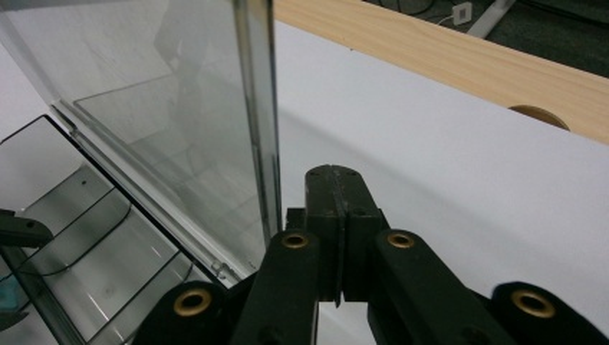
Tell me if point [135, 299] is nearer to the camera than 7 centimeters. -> no
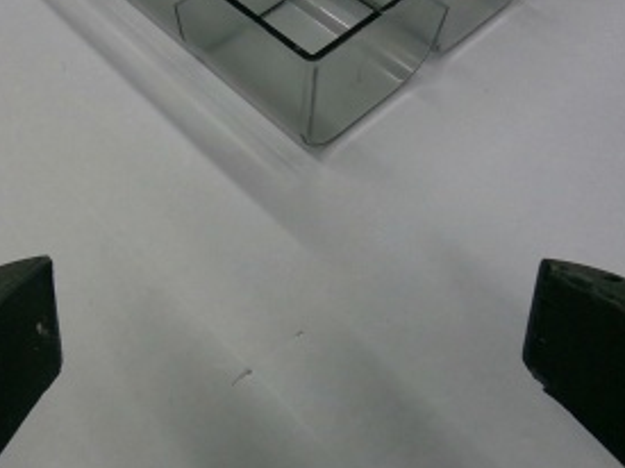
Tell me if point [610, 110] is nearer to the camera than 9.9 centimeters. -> no
